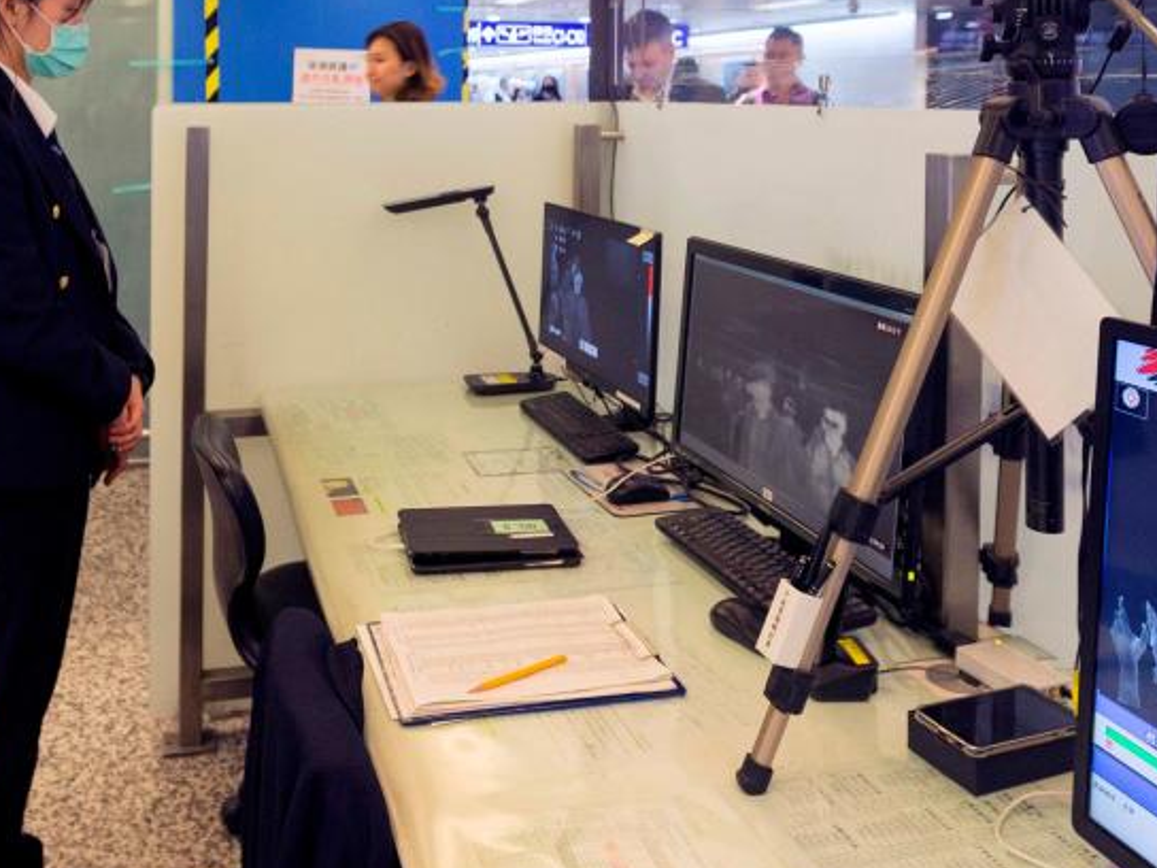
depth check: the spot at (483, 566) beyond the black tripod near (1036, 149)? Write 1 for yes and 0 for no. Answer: 1
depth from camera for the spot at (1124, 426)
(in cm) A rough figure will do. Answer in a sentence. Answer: From where the picture was taken, the spot at (1124, 426) is about 110 cm away.
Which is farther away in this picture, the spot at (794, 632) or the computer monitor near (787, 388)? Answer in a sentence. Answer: Between the computer monitor near (787, 388) and the spot at (794, 632), the one that lies farther from the camera is the computer monitor near (787, 388).
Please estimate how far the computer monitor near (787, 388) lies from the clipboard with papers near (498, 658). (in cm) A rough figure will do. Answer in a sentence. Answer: The segment joining the computer monitor near (787, 388) and the clipboard with papers near (498, 658) has a length of 46 cm.
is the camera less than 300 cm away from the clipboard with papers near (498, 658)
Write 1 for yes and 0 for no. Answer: 1
